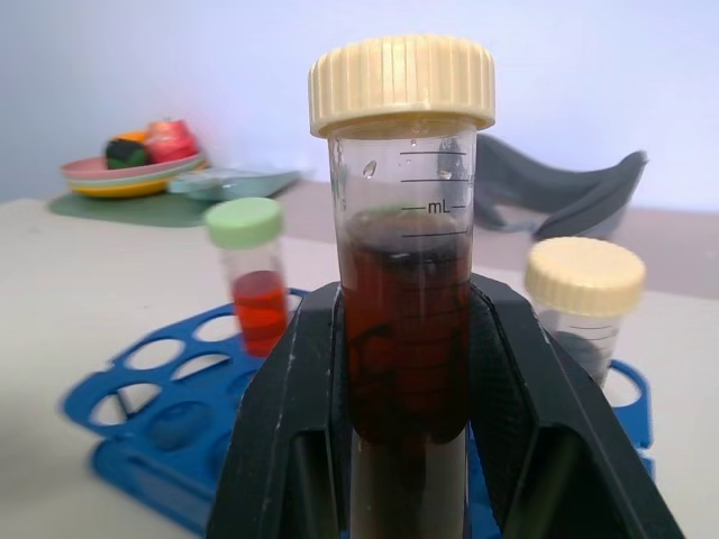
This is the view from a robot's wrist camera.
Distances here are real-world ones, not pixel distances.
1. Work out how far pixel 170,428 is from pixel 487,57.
Approximately 0.179 m.
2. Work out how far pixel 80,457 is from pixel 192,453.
Approximately 0.101 m.
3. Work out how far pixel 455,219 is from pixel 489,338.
Approximately 0.020 m.
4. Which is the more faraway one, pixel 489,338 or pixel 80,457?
Pixel 80,457.
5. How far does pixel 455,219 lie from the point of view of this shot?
Approximately 0.072 m.
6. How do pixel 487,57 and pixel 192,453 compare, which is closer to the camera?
Pixel 487,57.
